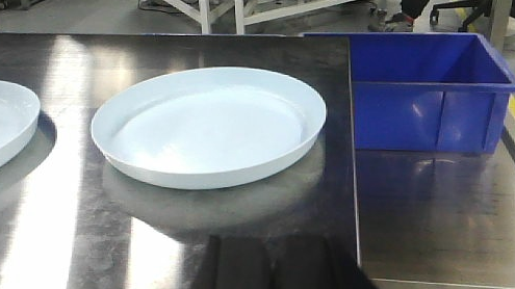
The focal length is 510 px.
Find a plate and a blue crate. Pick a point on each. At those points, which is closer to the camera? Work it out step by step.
Plate: at (220, 126), depth ≈ 42.9 cm
Blue crate: at (430, 92), depth ≈ 103.4 cm
Comparison: 42.9 < 103.4
Closer: plate
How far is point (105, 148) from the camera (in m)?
0.380
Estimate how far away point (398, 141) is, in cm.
109.2
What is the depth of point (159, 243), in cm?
30.5
